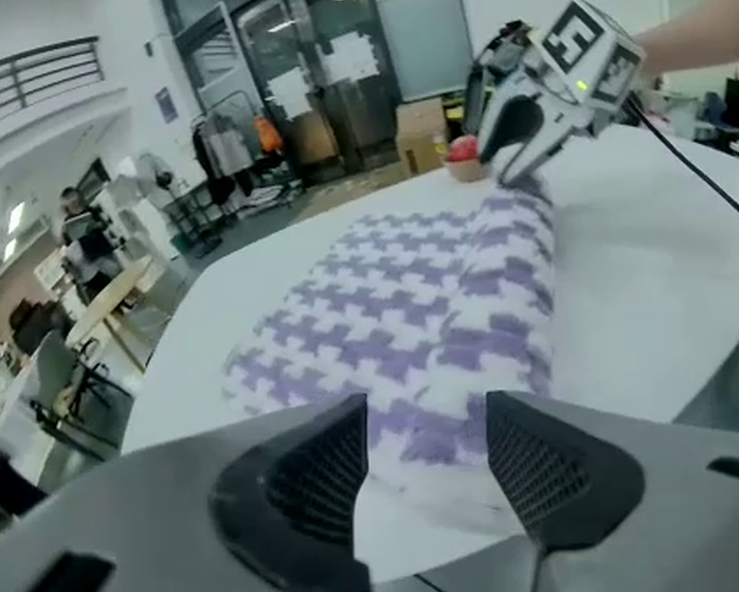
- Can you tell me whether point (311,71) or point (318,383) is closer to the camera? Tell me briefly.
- Point (318,383) sits closer.
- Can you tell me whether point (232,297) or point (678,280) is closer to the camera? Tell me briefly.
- Point (678,280) sits closer.
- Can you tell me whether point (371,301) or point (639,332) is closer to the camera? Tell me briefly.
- Point (639,332) sits closer.
